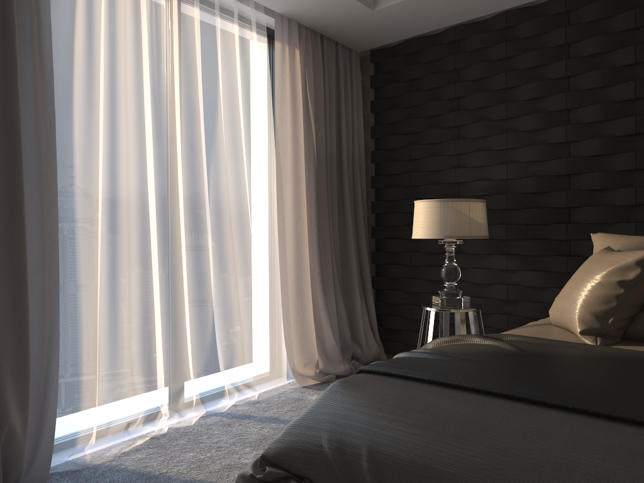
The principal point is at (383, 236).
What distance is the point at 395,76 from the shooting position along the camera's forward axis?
14.0ft

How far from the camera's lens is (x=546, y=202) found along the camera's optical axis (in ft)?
11.4

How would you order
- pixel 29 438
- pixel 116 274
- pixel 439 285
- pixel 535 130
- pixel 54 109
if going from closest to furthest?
pixel 29 438
pixel 54 109
pixel 116 274
pixel 535 130
pixel 439 285

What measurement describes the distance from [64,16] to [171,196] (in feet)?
3.12

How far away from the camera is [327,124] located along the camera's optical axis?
4075 millimetres

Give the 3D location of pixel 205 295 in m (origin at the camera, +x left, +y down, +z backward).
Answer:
(1.01, 0.34, -3.14)

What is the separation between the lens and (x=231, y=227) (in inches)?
131

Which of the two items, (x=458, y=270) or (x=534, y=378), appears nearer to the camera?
(x=534, y=378)

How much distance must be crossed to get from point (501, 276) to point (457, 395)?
2.20 metres

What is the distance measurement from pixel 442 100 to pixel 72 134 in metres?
2.39

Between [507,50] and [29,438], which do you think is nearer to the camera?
[29,438]

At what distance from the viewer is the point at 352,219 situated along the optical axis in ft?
14.1

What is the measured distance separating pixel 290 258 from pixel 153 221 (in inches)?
43.6

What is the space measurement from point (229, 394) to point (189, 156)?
56.6 inches

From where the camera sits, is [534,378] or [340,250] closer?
[534,378]

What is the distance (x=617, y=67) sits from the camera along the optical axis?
3.18m

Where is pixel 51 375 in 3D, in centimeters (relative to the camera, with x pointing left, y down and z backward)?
(141, 59, -235)

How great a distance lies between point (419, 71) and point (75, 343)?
2.86m

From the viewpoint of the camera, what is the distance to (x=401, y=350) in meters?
4.23

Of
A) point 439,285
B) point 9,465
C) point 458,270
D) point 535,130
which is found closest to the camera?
point 9,465

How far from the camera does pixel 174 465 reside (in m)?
2.50

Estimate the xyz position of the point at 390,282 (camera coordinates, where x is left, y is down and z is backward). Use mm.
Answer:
(-57, 365, -4324)

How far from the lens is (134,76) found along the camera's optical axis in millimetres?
2787
